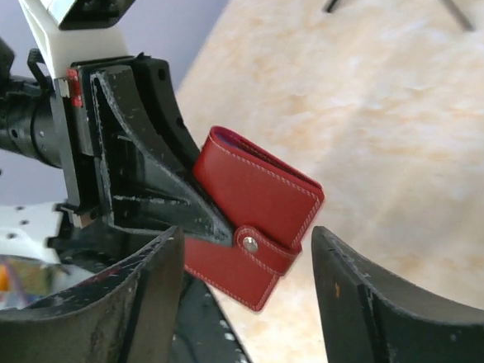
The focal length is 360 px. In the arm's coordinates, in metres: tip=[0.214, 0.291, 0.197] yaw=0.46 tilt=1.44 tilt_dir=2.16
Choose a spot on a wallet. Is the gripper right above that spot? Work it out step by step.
Wallet: pixel (268, 198)
Spot straight below the gripper: (421, 300)
Gap right in the image ≈ -0.018 m
Gap up in the image ≈ 0.037 m
Image right, in the arm's axes = (cos(yaw), sin(yaw)) = (cos(0.46), sin(0.46)) = (0.896, 0.444)
Image up, in the arm's axes = (-sin(yaw), cos(yaw)) = (-0.444, 0.896)
Move = gap right × image right + gap up × image up = -0.018 × (0.896, 0.444) + 0.037 × (-0.444, 0.896) = (-0.033, 0.025) m
New position = tip + move = (0.214, 0.291) + (-0.033, 0.025) = (0.181, 0.316) m
Length of the move = √((-0.033)² + 0.025²) = 0.041 m
Lined up (within 0.02 m)? 0.041 ≥ 0.02, so no
